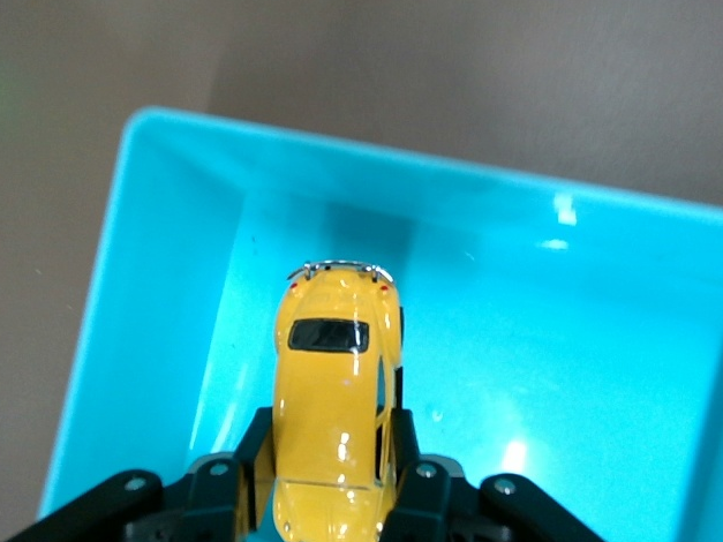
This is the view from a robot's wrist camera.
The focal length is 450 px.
(1) Checking: how far is the bin located at (144, 294) from my camera right now? Report lengths in inches. Reply in plain English.
Solution: 9.0 in or so.
(2) Given the surface at (75, 385) and the car located at (337, 388), return the one closer to the camera. Reply in plain English.
Solution: The car located at (337, 388) is nearer the lens.
(3) Depth to the surface at (69, 293), please. Report lengths in inches. Reply in plain English.
Solution: Looks like 12.7 in.
(4) Please give distance of the car located at (337, 388) from the bin located at (144, 294). Report lengths in inches. Reply in plain English.
Solution: About 5.4 in, straight-line.
